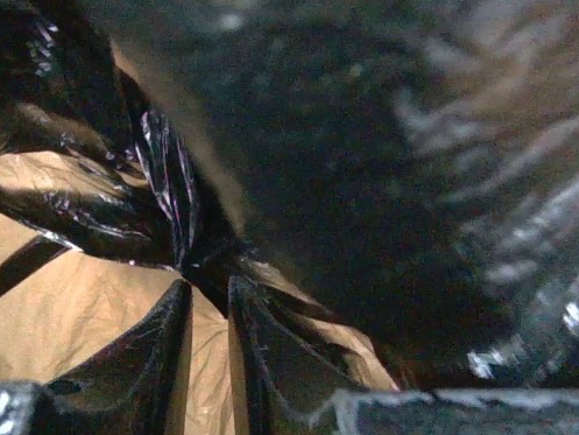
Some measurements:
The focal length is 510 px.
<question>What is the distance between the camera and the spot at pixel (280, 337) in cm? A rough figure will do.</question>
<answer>10 centimeters</answer>
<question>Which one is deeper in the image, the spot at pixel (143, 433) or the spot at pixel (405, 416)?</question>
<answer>the spot at pixel (143, 433)</answer>
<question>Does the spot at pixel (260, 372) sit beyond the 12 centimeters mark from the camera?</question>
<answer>no</answer>
